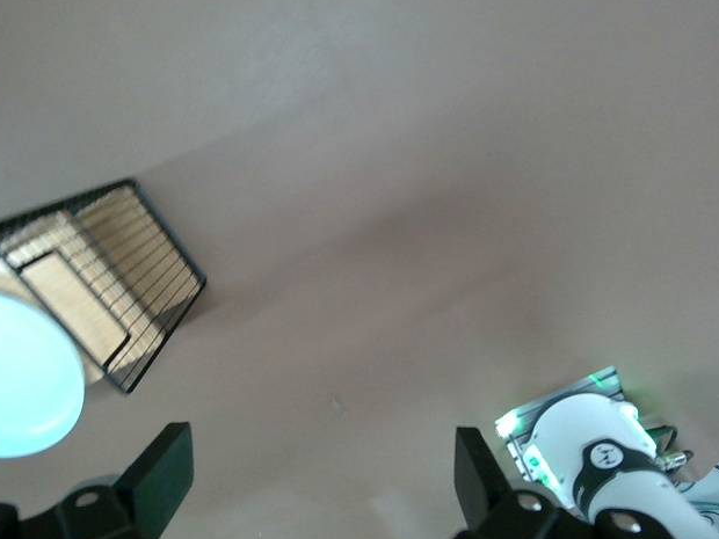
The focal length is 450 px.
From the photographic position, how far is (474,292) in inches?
24.14

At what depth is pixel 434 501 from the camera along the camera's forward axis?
74.9 cm

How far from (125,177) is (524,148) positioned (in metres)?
0.483

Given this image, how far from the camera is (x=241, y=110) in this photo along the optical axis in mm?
515

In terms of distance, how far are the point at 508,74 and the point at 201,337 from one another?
513 mm

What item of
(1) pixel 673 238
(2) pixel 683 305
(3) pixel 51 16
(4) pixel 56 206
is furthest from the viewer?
(2) pixel 683 305

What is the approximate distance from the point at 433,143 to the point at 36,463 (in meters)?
0.744

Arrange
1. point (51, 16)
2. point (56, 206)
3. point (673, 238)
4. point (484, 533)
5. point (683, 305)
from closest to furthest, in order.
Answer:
point (484, 533), point (56, 206), point (51, 16), point (673, 238), point (683, 305)

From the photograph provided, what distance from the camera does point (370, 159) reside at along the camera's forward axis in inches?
21.33

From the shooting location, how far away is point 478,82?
1.702 feet

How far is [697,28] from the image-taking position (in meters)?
0.512

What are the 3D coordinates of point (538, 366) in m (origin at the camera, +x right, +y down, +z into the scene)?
(0.266, 0.145, 0.664)

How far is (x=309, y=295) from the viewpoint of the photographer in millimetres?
601

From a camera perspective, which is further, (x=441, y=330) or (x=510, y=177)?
(x=441, y=330)

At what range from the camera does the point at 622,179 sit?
56.9 cm

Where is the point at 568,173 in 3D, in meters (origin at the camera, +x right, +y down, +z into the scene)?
(0.262, -0.121, 0.562)

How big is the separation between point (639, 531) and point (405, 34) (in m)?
0.512

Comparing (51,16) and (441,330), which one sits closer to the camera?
(51,16)

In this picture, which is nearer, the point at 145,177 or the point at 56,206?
the point at 56,206

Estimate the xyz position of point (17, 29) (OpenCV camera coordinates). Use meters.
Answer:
(-0.362, -0.255, 0.474)

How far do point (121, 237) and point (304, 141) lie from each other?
0.227 meters

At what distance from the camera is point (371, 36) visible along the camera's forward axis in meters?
0.495

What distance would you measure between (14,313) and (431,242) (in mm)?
455
